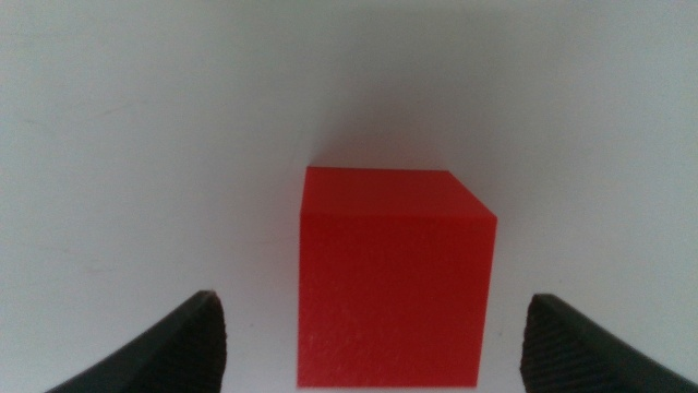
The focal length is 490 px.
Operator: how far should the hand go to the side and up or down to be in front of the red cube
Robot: Right by 0.5 cm, then up by 1.3 cm
